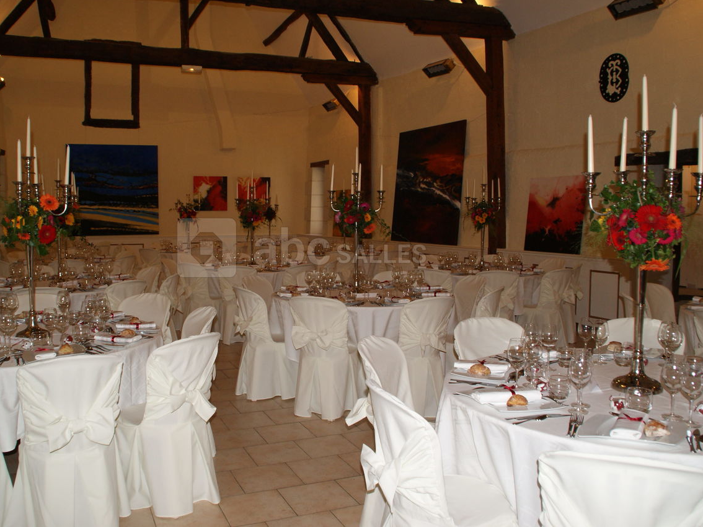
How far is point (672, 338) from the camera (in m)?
2.985
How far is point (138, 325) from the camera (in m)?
3.743
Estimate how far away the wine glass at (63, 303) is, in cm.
421.5
